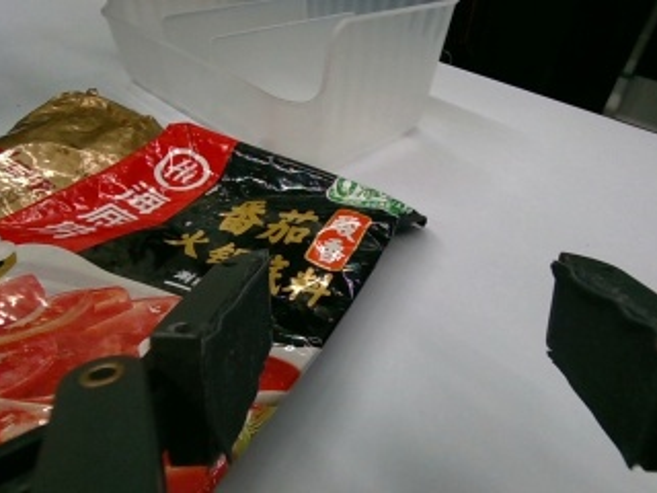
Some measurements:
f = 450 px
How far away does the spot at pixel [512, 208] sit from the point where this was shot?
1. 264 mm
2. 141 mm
1
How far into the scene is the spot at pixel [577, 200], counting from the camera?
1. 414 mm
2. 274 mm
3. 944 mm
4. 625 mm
2
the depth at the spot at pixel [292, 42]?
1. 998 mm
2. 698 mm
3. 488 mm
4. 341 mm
4
